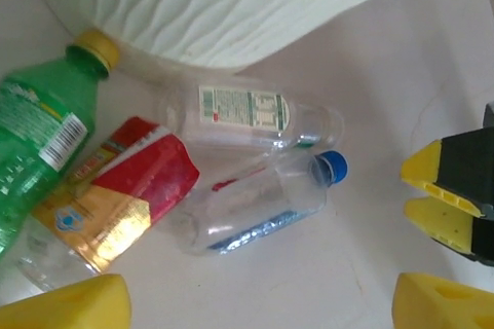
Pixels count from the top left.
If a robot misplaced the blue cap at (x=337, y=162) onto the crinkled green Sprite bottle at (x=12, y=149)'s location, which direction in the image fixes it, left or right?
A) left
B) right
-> B
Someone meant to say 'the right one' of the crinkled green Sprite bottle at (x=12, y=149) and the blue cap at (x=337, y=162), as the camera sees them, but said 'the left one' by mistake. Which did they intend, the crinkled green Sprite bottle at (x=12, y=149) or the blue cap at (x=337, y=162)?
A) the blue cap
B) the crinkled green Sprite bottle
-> A
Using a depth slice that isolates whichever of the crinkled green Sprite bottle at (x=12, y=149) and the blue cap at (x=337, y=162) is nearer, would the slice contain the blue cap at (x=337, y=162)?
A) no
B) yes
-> A
